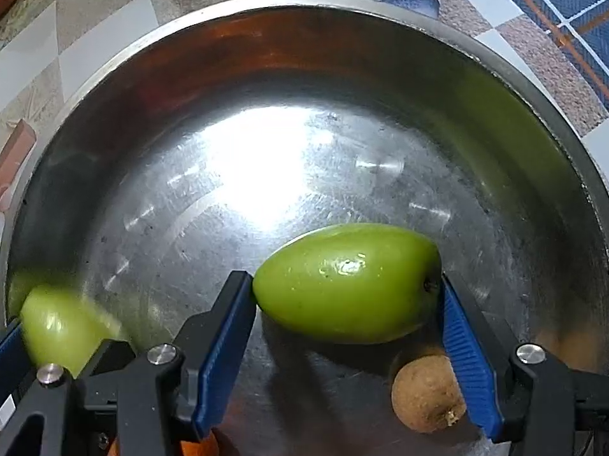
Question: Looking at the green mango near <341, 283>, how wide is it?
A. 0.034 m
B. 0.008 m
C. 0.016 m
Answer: A

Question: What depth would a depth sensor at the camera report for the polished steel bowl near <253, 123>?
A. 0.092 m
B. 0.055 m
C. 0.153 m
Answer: C

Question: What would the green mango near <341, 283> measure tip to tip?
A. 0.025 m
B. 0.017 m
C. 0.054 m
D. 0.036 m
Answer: C

